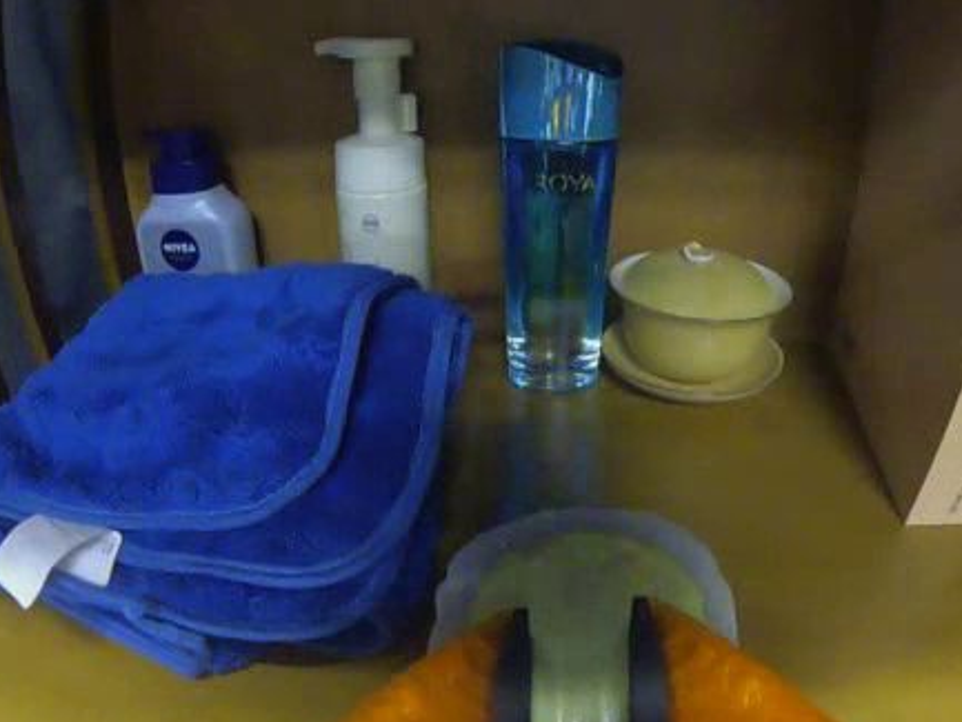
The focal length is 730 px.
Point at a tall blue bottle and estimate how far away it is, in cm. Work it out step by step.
Location: (558, 209)
Opposite edges: (500, 212), (610, 221)
Apparent span = √((610 − 500)² + (221 − 212)²) = 110 px
Physical span ≈ 5.0 cm
Depth = focal length × physical span ÷ apparent span = 730 × 5.0 ÷ 110 = 33.2 cm
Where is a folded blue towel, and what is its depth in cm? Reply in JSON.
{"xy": [221, 454], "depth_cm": 19.7}
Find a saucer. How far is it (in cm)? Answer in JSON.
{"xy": [698, 394], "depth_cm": 33.5}
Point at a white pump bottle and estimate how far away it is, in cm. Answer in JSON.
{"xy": [385, 167], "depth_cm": 33.3}
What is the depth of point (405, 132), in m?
0.338
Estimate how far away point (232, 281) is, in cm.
27.4
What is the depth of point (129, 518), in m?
0.182
